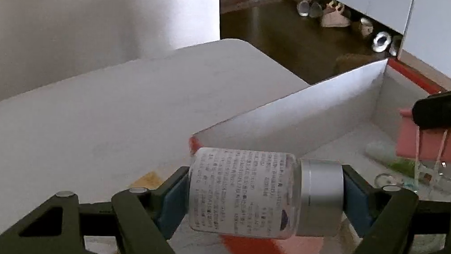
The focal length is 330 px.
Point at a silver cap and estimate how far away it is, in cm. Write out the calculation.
Position in the image: (321, 198)
Edges: (300, 197), (342, 200)
Size in pixels = sqrt((342 - 300)^2 + (200 - 197)^2) = 42 px
True size ≈ 1.5 cm
Distance from the camera = focal length * true size / size in pixels = 330 * 1.5 / 42 = 11.8 cm
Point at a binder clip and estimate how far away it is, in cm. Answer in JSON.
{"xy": [434, 142], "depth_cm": 19.3}
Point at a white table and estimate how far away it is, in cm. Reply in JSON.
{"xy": [68, 117], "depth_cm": 41.1}
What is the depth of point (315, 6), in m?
2.347
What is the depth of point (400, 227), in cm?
7.1
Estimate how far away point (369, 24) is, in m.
2.064
